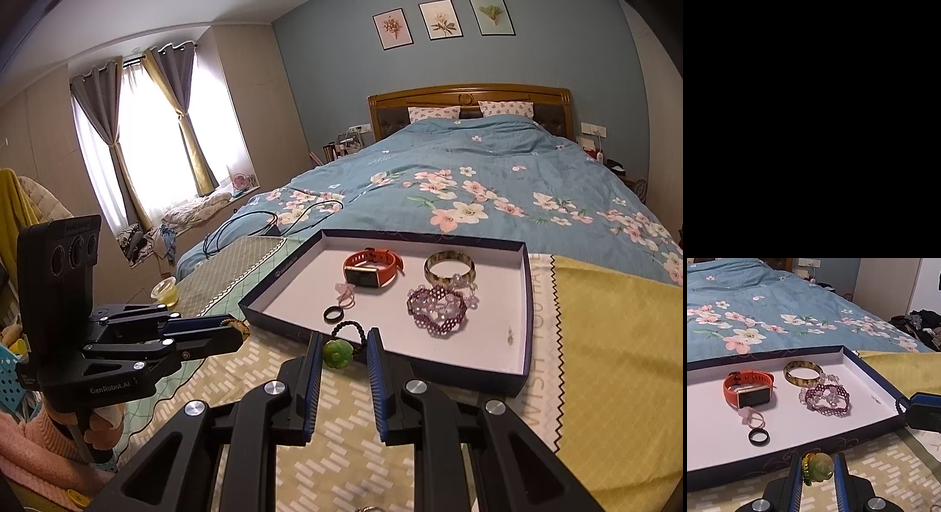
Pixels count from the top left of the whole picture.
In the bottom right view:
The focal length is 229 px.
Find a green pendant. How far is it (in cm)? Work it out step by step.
Location: (818, 469)
Endpoints: (816, 452), (818, 482)
Span in the image = √((818 − 816)² + (482 − 452)²) = 30 px
Actual span ≈ 1.7 cm
Depth = focal length × actual span ÷ span in the image = 229 × 1.7 ÷ 30 = 13.0 cm
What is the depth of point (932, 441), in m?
0.285
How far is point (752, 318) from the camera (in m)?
0.802
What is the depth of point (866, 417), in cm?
30.2
